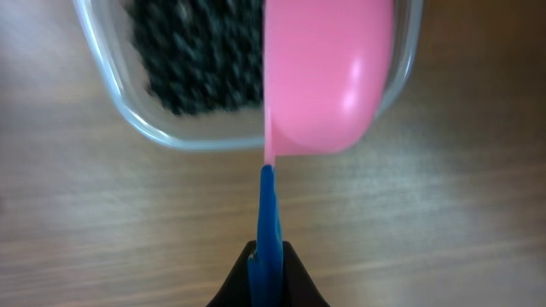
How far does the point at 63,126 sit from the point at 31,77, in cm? 4 cm.
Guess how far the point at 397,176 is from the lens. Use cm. 27 cm.
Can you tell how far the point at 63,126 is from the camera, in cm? 22 cm.
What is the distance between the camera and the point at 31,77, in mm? 198 mm.
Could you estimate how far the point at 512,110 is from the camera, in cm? 25 cm.
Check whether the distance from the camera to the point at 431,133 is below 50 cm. Yes.
